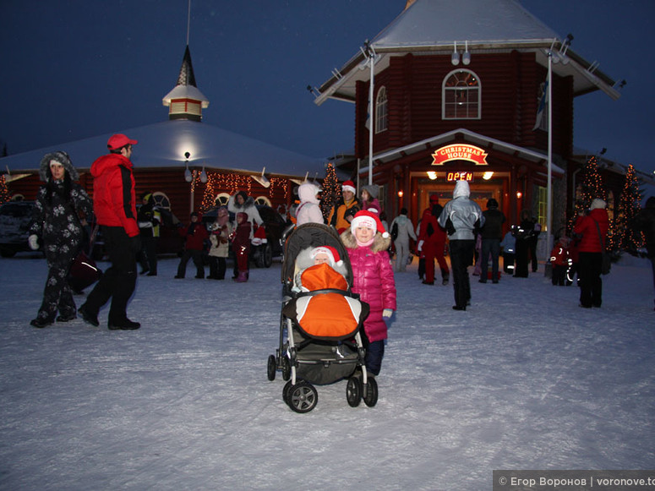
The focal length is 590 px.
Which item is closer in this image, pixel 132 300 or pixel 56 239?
pixel 56 239

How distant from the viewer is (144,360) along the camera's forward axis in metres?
5.38

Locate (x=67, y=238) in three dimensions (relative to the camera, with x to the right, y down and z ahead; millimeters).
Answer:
(-3089, -80, 7062)

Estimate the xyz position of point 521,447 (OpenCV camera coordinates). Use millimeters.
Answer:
(1104, 1147, 3323)

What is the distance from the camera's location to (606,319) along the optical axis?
8.13m

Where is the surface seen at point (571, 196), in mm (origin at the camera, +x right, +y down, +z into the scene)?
(11302, -2267, 27035)

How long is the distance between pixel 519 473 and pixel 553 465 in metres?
0.24

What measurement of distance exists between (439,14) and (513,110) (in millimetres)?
5244

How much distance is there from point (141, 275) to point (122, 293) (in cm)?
777

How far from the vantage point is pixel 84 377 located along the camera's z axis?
4756 millimetres

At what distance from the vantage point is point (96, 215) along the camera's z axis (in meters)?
6.85

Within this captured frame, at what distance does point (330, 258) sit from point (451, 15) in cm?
2183

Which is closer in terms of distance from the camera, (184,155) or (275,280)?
(275,280)

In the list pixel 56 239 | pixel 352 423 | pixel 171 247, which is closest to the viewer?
pixel 352 423

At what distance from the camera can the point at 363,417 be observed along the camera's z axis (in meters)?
3.87

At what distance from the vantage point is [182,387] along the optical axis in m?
4.51

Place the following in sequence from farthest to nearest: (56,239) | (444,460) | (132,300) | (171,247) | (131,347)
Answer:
(171,247)
(132,300)
(56,239)
(131,347)
(444,460)

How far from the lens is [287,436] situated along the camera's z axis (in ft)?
11.4

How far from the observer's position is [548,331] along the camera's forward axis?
280 inches

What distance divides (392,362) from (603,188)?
25.3m

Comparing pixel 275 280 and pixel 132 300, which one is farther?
pixel 275 280

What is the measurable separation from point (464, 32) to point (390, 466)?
21769 millimetres

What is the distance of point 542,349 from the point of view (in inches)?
239
